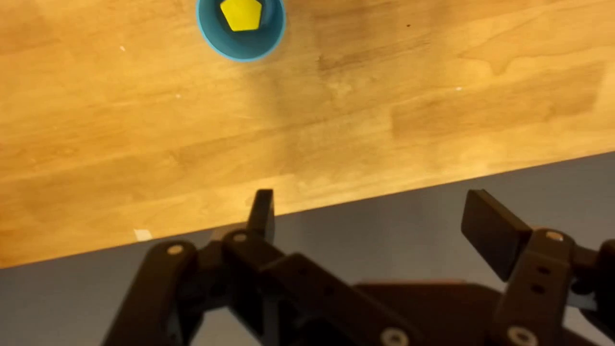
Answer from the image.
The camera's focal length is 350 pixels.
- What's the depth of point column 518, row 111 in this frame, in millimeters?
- That's 487 mm.
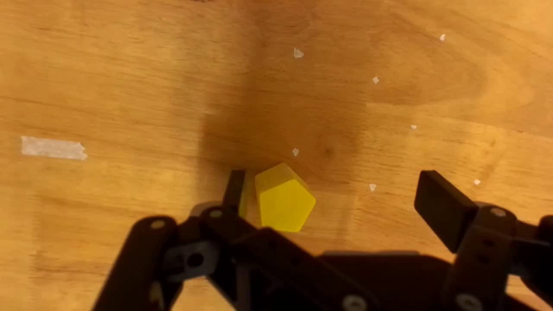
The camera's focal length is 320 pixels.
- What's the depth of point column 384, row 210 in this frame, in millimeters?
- That's 263 mm.
